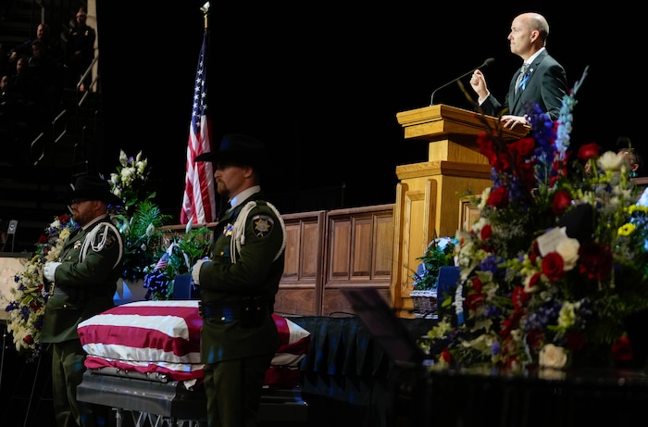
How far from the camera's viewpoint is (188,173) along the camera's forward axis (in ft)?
64.1

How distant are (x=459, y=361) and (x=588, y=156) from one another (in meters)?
0.62

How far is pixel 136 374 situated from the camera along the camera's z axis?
8391 mm

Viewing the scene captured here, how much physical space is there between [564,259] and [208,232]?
9342 millimetres

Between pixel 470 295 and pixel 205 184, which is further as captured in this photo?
pixel 205 184

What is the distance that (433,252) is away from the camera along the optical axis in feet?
31.3

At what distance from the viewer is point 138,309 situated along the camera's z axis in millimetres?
8750

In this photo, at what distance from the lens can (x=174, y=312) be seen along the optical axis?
823 cm

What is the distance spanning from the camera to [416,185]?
10391 mm

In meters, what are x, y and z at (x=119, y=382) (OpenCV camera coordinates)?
(-0.86, 0.71, 8.63)

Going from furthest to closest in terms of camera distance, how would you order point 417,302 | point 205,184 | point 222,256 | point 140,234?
1. point 205,184
2. point 140,234
3. point 417,302
4. point 222,256

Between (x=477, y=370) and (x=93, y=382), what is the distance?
5.01 meters

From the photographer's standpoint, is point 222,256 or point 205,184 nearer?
point 222,256

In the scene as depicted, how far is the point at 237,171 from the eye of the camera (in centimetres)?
769

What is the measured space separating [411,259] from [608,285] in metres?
5.55

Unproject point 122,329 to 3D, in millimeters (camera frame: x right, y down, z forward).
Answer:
(-834, 479, 8516)

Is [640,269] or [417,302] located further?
[417,302]

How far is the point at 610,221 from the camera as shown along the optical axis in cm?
505

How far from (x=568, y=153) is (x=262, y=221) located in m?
2.02

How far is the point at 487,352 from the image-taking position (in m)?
5.16

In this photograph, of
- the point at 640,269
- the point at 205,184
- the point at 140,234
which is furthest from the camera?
the point at 205,184

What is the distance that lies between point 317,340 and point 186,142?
16.9m

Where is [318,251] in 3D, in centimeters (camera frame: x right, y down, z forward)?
(-4, 27, 1462)
